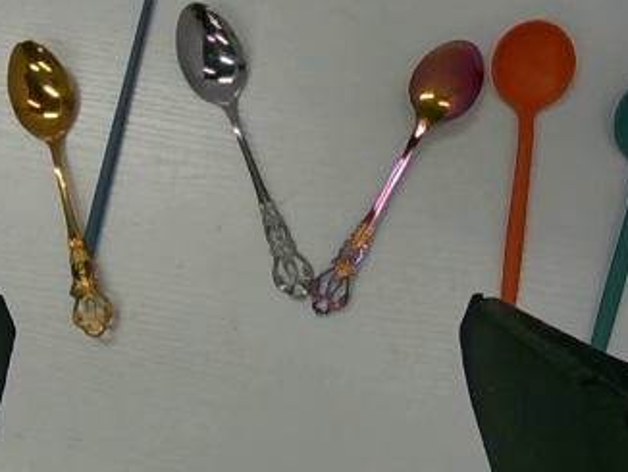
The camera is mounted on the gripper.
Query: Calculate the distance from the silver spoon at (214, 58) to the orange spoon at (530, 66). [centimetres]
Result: 16.0 cm
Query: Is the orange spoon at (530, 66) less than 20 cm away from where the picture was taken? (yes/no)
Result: no
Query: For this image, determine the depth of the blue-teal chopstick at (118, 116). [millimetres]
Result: 402 mm
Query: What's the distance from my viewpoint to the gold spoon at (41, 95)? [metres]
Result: 0.387 m
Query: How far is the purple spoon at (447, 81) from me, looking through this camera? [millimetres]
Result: 389 mm
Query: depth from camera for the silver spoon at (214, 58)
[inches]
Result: 15.3 in
